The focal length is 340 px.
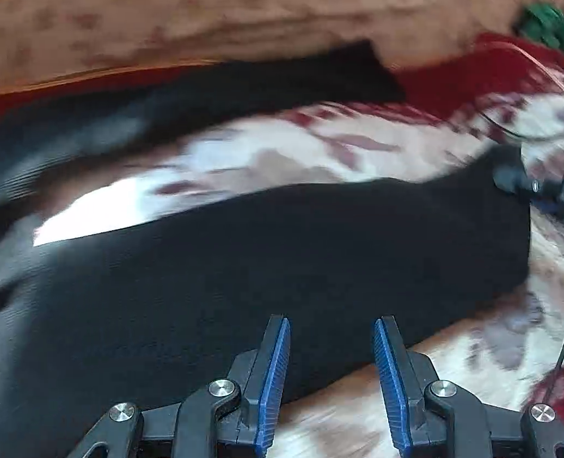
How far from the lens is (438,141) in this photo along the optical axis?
1.099 ft

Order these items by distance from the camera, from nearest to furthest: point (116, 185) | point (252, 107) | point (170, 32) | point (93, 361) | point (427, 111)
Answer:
point (93, 361)
point (116, 185)
point (252, 107)
point (170, 32)
point (427, 111)

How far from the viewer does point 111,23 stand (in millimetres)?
299

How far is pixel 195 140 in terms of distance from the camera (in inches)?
9.82

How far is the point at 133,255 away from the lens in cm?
16.6

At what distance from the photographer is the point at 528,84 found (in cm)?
34.1

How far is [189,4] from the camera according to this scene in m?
0.317

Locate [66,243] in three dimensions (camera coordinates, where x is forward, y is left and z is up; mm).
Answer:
(162, 123, -6)

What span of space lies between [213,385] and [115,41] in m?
0.392

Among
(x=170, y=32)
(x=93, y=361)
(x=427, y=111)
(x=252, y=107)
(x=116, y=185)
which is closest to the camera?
(x=93, y=361)

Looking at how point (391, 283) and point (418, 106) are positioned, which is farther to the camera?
point (418, 106)

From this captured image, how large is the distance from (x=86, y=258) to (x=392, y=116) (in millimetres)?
334

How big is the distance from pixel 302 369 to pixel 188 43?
36.5 centimetres

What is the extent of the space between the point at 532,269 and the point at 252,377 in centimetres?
27.3

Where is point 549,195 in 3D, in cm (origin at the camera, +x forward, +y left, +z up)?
(17.6, -18.2, 2.7)

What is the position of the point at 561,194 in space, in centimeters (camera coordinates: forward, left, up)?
(15.6, -17.4, 2.5)

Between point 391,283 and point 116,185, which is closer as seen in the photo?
point 391,283

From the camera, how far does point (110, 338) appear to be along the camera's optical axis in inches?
5.44

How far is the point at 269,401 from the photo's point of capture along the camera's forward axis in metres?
0.077

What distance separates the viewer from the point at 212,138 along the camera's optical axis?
25.2 centimetres

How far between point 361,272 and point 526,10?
673mm

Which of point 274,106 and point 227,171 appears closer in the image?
point 227,171

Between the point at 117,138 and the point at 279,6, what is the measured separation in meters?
0.269
